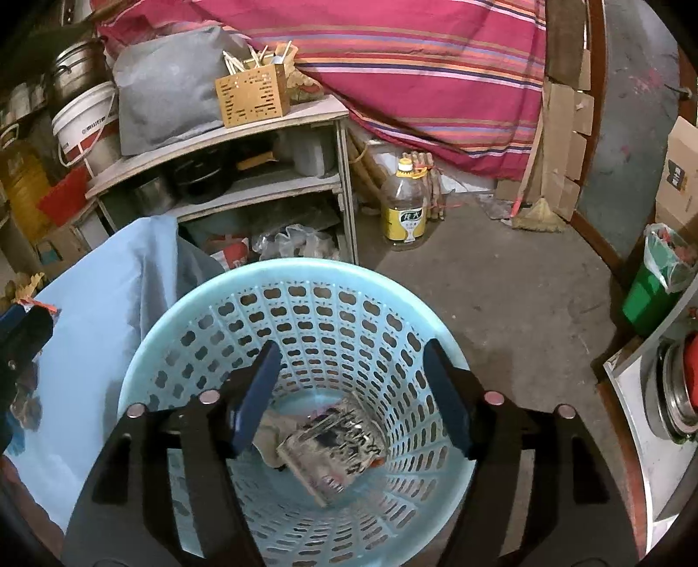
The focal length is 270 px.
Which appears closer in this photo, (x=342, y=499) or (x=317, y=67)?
(x=342, y=499)

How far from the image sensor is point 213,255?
2.710 ft

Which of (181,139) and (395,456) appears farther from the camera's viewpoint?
(181,139)

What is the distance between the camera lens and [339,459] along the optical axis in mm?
264

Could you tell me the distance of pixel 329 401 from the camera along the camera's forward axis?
35.8cm

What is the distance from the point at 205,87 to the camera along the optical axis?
0.468 m

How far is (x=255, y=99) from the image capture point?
1.574ft

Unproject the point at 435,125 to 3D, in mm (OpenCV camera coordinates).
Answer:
(336, -589, 883)

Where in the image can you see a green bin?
(651, 281)

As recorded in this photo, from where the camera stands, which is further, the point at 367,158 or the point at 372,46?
the point at 367,158

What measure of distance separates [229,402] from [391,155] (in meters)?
1.128

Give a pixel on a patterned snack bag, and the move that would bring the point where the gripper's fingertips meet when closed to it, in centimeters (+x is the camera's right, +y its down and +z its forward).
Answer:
[336, 445], offset (-1.5, 16.1, 14.4)

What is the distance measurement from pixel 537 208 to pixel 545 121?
1.461 feet

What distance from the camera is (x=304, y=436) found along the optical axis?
0.864 feet

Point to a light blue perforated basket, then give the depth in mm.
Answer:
(305, 314), 263 mm

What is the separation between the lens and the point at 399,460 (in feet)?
0.737

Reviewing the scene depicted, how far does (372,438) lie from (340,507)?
98 mm

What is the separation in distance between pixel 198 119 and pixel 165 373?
638mm

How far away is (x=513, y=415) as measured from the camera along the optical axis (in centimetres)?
6.2

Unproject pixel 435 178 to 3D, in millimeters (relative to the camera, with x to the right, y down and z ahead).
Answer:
(372, -426, 1054)
